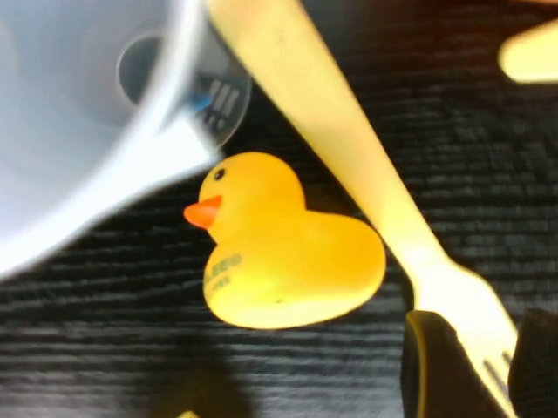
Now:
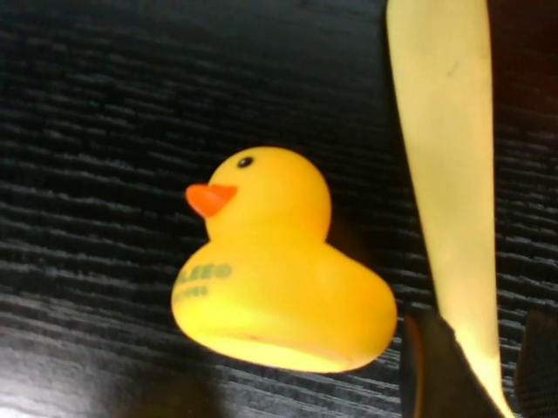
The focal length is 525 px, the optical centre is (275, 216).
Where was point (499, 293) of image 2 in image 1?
[434, 228]
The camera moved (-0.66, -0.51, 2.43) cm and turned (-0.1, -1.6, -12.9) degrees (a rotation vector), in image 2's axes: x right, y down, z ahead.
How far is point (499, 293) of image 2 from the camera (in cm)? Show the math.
Same point in image 1: (434, 228)
Lens distortion: small
Without the rotation = (434, 228) rotated by (0.1, 1.6, 12.9) degrees = (443, 264)
Shift in x = 443 − 499 = -56 px
Pixels from centre = 443 − 275 = 168 px
Depth = (focal length × move right − pixels from centre × move ahead) / shift = (525 × (-0.66) − 168 × 2.43) / (-56) = (-346.5 − 408.24) / (-56) = -754.74 / (-56) = 13.5 cm
